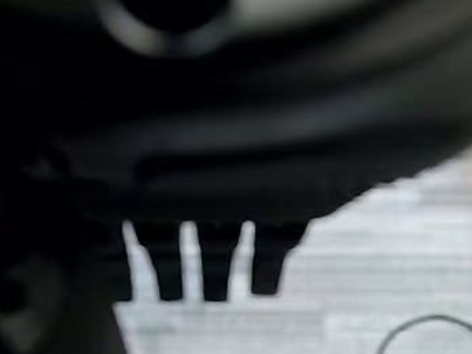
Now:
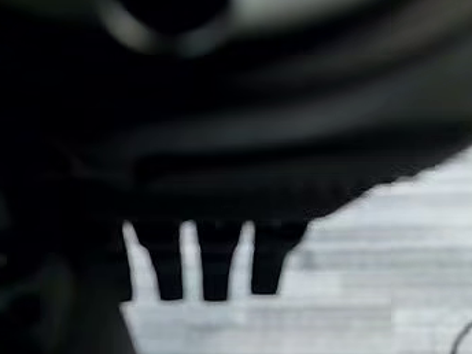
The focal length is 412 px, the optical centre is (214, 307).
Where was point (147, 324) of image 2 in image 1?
hidden
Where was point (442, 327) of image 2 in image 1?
[369, 332]
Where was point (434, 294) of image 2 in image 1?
[364, 300]
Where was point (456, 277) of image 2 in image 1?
[385, 284]
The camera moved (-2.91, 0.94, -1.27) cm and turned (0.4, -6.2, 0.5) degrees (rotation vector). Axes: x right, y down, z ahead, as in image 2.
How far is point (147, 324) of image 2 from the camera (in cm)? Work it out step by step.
Same point in image 1: hidden, so can't triangulate
Depth ≈ 59.6 cm
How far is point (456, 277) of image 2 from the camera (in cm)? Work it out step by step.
Same point in image 1: (385, 284)
Lens distortion: small
With the camera's turn undone = (385, 284) rotated by (-0.4, 6.2, -0.5) degrees = (440, 284)
Disparity in x = 440 − 456 = -16 px
Pixels from centre = 440 − 214 = 226 px
Depth = (focal length × move right − pixels from centre × move ahead) / disparity = (412 × (-2.91) − 226 × (-1.27)) / (-16) = (-1198.92 − (-287.02)) / (-16) = -911.9 / (-16) = 57.0 cm
